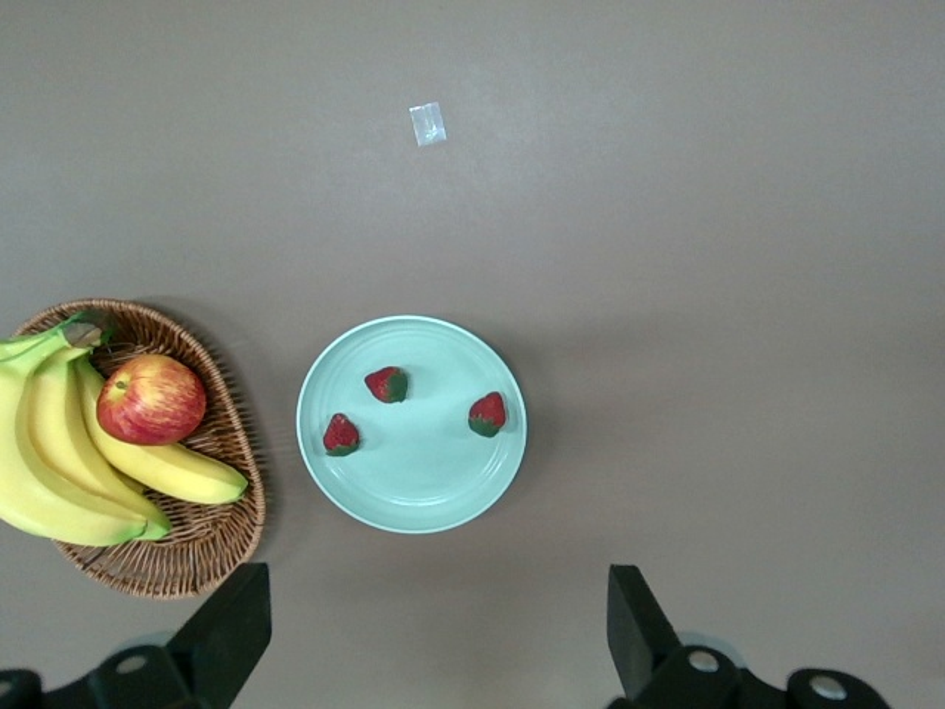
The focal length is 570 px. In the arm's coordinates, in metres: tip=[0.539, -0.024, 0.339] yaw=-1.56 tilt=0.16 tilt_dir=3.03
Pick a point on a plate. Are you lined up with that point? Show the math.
Plate: pixel (421, 476)
Going straight down, the gripper lands at: (471, 339)
Offset right in the image ~ -0.049 m
Offset up in the image ~ -0.130 m
Image right, in the arm's axes = (cos(yaw), sin(yaw)) = (cos(-1.56), sin(-1.56)) = (0.011, -1.000)
Image up, in the arm's axes = (-sin(yaw), cos(yaw)) = (1.000, 0.011)
Move = offset right * image right + offset up * image up = -0.049 * (0.011, -1.000) + (-0.130) * (1.000, 0.011) = (-0.131, 0.048) m
Target = tip + move = (0.539, -0.024) + (-0.131, 0.048) = (0.408, 0.024) m
Distance to move = sqrt((-0.131)**2 + 0.048**2) = 0.140 m
Lined up (within 0.02 m)? 0.140 >= 0.02, so no
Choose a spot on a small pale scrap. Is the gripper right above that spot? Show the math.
Small pale scrap: pixel (428, 118)
Going straight down, the gripper lands at: (471, 339)
Offset right in the image ~ -0.032 m
Offset up in the image ~ 0.176 m
Image right, in the arm's axes = (cos(yaw), sin(yaw)) = (cos(-1.56), sin(-1.56)) = (0.011, -1.000)
Image up, in the arm's axes = (-sin(yaw), cos(yaw)) = (1.000, 0.011)
Move = offset right * image right + offset up * image up = -0.032 * (0.011, -1.000) + 0.176 * (1.000, 0.011) = (0.176, 0.034) m
Target = tip + move = (0.539, -0.024) + (0.176, 0.034) = (0.715, 0.010) m
Distance to move = sqrt(0.176**2 + 0.034**2) = 0.179 m
Lined up (within 0.02 m)? 0.179 >= 0.02, so no
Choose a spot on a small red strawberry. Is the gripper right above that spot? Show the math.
Small red strawberry: pixel (488, 414)
Going straight down, the gripper lands at: (471, 339)
Offset right in the image ~ 0.012 m
Offset up in the image ~ -0.063 m
Image right, in the arm's axes = (cos(yaw), sin(yaw)) = (cos(-1.56), sin(-1.56)) = (0.011, -1.000)
Image up, in the arm's axes = (-sin(yaw), cos(yaw)) = (1.000, 0.011)
Move = offset right * image right + offset up * image up = 0.012 * (0.011, -1.000) + (-0.063) * (1.000, 0.011) = (-0.063, -0.013) m
Target = tip + move = (0.539, -0.024) + (-0.063, -0.013) = (0.476, -0.037) m
Distance to move = sqrt((-0.063)**2 + (-0.013)**2) = 0.064 m
Lined up (within 0.02 m)? 0.064 >= 0.02, so no
